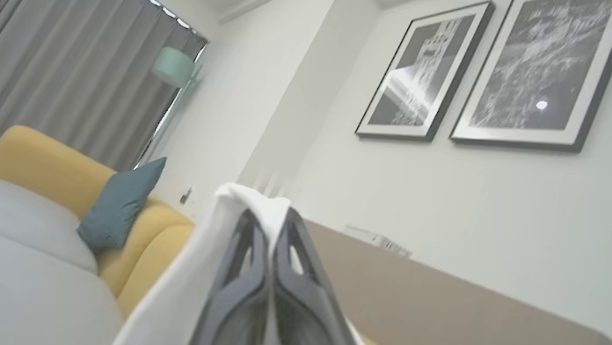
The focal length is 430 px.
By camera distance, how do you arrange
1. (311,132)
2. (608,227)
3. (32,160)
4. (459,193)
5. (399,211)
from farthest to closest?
1. (32,160)
2. (311,132)
3. (399,211)
4. (459,193)
5. (608,227)

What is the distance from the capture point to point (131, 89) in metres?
3.515

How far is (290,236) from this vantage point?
0.310 feet

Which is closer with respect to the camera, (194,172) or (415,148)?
(415,148)

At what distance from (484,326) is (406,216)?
665 millimetres

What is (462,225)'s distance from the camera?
1.342m

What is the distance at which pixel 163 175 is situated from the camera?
288.5 centimetres

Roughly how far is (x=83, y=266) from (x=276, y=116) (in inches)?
42.42

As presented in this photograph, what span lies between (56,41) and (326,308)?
3.784m

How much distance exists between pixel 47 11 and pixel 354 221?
2944 millimetres

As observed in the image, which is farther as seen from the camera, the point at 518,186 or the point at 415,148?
the point at 415,148

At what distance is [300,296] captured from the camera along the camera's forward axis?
0.077 metres

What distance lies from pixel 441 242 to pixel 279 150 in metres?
0.970

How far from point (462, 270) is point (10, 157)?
8.151ft

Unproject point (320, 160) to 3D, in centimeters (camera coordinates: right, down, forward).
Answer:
(6.8, -5.6, 208.6)

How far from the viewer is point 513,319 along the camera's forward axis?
2.764 feet

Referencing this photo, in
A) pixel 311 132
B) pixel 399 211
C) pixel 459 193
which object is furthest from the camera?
pixel 311 132

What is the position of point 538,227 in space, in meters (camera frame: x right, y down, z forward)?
(0.609, 0.146, 1.173)

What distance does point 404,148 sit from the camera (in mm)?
1705

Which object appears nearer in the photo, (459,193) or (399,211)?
(459,193)

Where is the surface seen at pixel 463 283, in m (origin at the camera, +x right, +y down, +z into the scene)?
(0.341, 0.242, 0.955)

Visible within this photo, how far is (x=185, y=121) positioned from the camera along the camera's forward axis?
3.161m

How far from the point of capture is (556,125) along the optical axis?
4.153 ft
